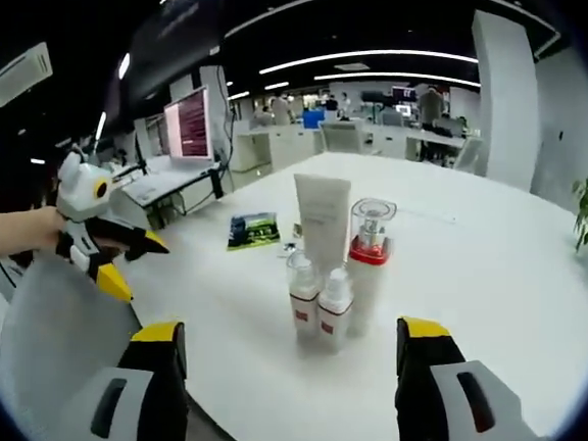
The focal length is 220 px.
Q1. hey which is further back, the monitor @ column 192, row 126 or the tall white tube @ column 323, row 223
a) the tall white tube
b) the monitor
A1. b

Q2. what is distance of the surface at column 388, row 95 to the camera
a) 254.2 cm
b) 428.8 cm
c) 150.6 cm
d) 89.3 cm
A2. b

Q3. How far back from the lens is the surface at column 290, row 219?
a) 37.1 cm
b) 111.5 cm
c) 53.5 cm
d) 77.2 cm
A3. c

Q4. How far back from the lens is the surface at column 340, row 394?
a) 17.4 cm
b) 9.7 cm
A4. a

Q5. Depth estimate for the surface at column 158, row 307, please.
a) 30.3 cm
b) 15.0 cm
c) 7.4 cm
A5. a

